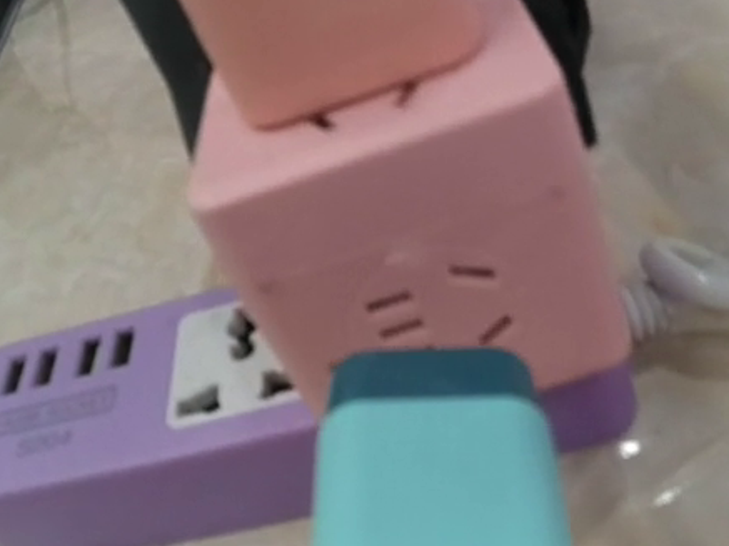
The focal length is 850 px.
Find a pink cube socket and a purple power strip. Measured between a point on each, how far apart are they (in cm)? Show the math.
Pink cube socket: at (424, 217), depth ≈ 12.4 cm
Purple power strip: at (67, 468), depth ≈ 16.9 cm
Offset in the image plane ≈ 9.5 cm
Depth offset = 16.9 - 12.4 = 4.5 cm
Distance = √(offset in the image plane² + depth offset²) = √(9.5² + 4.5²) = 10.5 cm
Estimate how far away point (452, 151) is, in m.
0.119
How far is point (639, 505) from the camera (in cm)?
16.4
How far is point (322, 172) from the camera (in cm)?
11.9
